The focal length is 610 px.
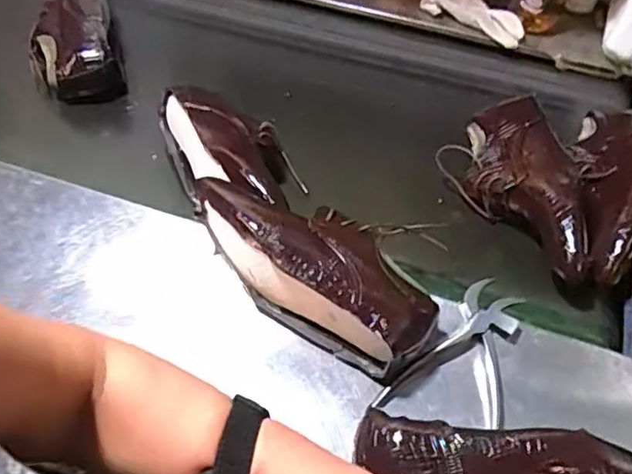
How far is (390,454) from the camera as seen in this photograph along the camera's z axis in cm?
45.8

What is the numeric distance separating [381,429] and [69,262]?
375mm

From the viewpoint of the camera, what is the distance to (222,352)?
1.933 feet

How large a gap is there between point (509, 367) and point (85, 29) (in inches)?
26.38

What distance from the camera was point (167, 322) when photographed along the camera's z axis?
0.609 metres

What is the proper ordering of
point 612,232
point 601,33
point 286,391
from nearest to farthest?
point 286,391, point 612,232, point 601,33

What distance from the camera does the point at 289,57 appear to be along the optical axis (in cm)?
90.4

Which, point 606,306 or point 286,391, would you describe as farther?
point 606,306

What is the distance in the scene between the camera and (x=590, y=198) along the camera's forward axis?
0.668 m

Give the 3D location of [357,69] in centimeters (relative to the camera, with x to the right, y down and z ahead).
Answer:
(6.1, -24.5, 90.7)

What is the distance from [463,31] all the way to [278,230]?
1.784ft

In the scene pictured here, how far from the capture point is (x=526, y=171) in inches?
26.80

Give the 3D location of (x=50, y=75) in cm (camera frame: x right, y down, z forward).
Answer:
(-35.4, -21.3, 82.0)

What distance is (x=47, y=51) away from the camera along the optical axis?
831mm

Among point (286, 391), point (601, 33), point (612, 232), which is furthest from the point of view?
point (601, 33)

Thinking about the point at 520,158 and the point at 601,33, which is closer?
the point at 520,158

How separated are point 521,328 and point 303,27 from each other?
58.0cm

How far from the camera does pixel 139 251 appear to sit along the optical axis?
0.642 metres

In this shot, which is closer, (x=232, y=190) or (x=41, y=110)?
(x=232, y=190)

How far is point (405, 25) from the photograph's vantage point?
941 millimetres

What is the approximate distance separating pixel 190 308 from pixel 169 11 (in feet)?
1.809

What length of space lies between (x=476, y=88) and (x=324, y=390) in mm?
546

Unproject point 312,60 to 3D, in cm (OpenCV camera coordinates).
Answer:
(-0.6, -25.8, 90.9)
